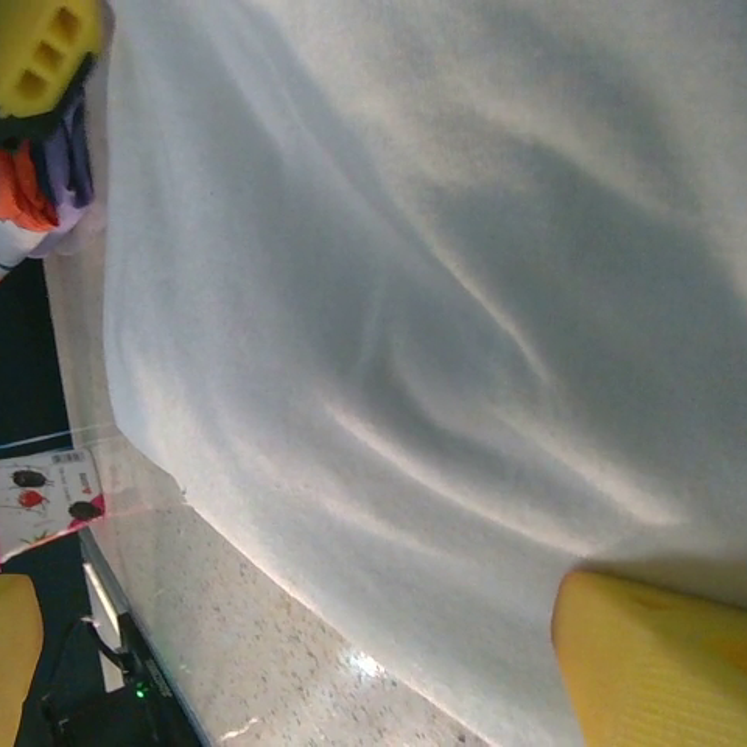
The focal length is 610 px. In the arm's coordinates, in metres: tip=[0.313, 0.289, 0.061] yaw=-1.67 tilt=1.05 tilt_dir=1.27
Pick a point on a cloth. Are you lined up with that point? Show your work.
Cloth: at (445, 279)
Spot straight below the gripper: (511, 523)
Error right in the image ≈ -0.021 m
Error up in the image ≈ 0.044 m
Image right, in the arm's axes = (cos(yaw), sin(yaw)) = (cos(-1.67), sin(-1.67)) = (-0.099, -0.995)
Image up, in the arm's axes = (-sin(yaw), cos(yaw)) = (0.995, -0.099)
Move = error right × image right + error up × image up = -0.021 × (-0.099, -0.995) + 0.044 × (0.995, -0.099) = (0.046, 0.017) m
Goal = tip + move = (0.313, 0.289) + (0.046, 0.017) = (0.359, 0.306) m
Distance to move = √(0.046² + 0.017²) = 0.049 m
Lined up (within 0.02 m)? 0.049 ≥ 0.02, so no
